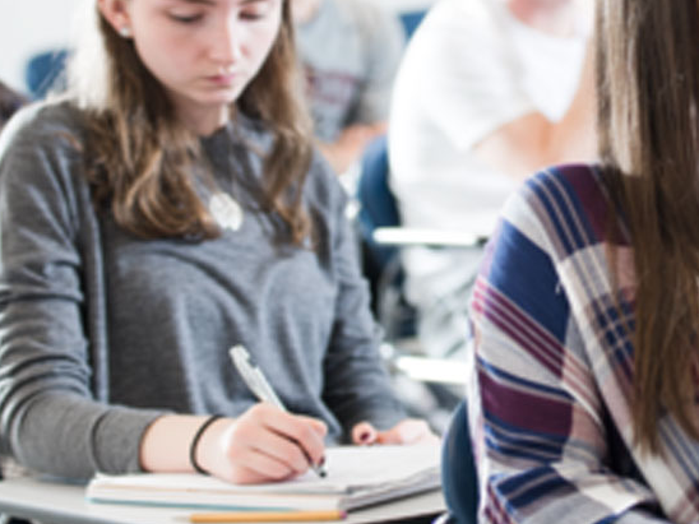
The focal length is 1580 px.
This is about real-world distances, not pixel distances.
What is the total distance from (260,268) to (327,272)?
13cm

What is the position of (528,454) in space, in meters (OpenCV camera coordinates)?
(0.14, 0.15, 1.21)

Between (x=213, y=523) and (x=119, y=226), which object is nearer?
(x=213, y=523)

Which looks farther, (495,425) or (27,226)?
(27,226)

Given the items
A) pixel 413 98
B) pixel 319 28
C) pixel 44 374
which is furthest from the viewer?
pixel 319 28

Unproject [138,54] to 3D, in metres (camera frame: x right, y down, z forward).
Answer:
(-0.25, -0.25, 1.92)

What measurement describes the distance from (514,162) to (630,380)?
5.59 feet

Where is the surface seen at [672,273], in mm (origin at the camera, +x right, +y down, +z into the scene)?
(251, 9, 1214)

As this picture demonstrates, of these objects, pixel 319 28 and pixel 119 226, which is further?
pixel 319 28

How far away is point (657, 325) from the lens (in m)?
1.20

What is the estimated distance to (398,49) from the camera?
4130 mm

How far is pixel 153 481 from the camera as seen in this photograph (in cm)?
153

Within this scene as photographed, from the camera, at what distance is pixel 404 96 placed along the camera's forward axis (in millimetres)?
3101

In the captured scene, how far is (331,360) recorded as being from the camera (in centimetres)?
203

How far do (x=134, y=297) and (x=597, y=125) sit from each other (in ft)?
2.27

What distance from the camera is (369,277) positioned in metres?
3.80

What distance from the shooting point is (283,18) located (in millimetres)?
2022

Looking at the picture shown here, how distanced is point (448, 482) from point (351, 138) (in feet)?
8.66

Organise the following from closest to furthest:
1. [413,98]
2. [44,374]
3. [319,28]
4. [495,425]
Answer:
[495,425] → [44,374] → [413,98] → [319,28]

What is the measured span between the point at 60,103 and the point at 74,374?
350mm

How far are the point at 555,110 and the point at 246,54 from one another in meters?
1.29

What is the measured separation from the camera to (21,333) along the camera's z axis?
174 cm

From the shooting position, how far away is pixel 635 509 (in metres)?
1.19
